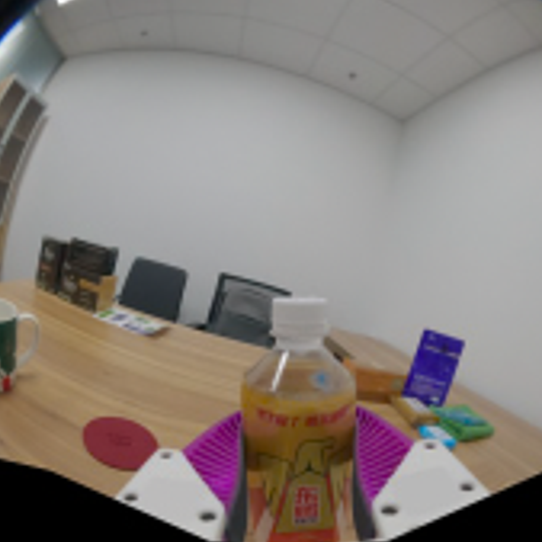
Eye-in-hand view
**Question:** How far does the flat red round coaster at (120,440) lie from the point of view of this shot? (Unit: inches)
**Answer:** 8.5in

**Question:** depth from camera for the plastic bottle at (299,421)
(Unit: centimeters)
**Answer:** 9.5cm

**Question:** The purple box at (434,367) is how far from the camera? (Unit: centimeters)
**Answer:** 56.7cm

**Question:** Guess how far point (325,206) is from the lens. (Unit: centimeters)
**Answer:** 193.7cm

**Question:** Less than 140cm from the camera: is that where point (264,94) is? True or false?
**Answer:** false

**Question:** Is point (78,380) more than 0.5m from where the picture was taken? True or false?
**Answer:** false

